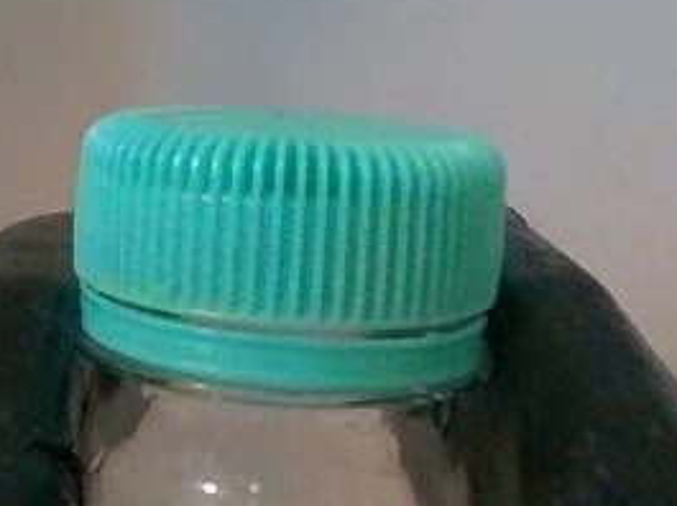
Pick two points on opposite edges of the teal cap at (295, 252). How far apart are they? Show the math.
Actual span ≈ 3.0 cm
Edge pixels: (74, 235), (499, 268)
Span in pixels = √((499 − 74)² + (268 − 235)²) = 426 px
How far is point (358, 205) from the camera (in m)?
0.066
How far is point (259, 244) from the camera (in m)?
0.065
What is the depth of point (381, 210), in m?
0.066
